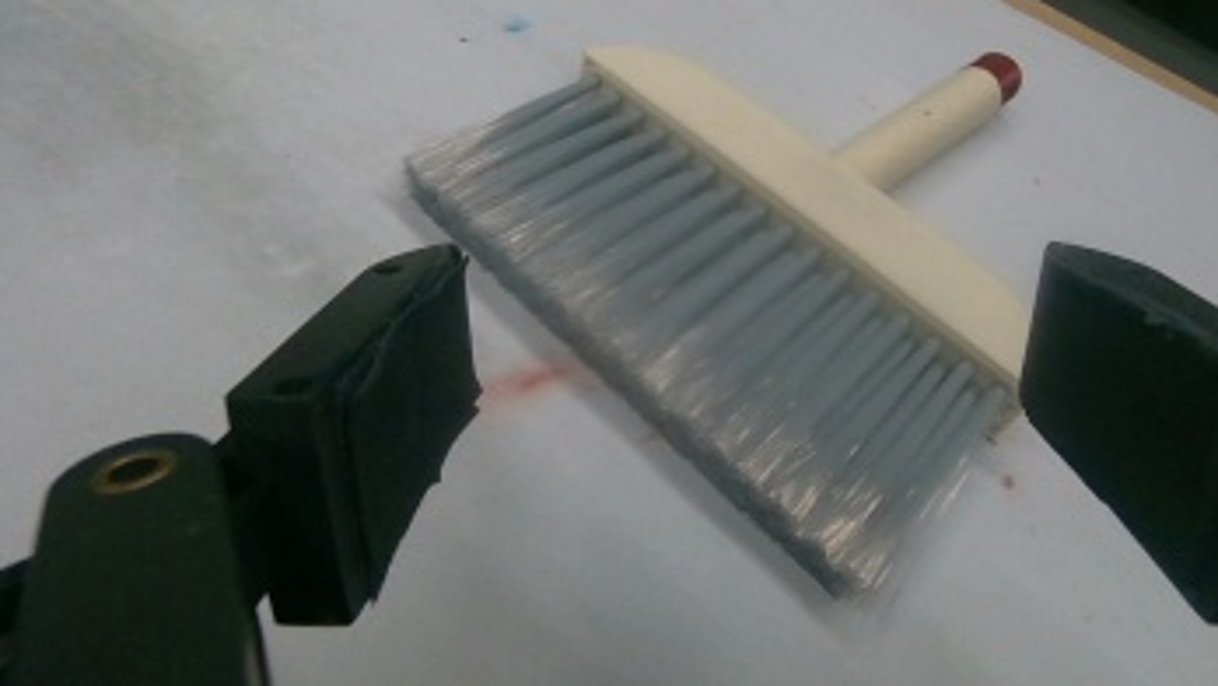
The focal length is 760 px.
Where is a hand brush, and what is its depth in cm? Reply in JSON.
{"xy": [736, 302], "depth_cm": 18.7}
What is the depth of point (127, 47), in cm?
20.8
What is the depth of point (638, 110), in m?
0.225
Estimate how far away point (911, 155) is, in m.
0.254
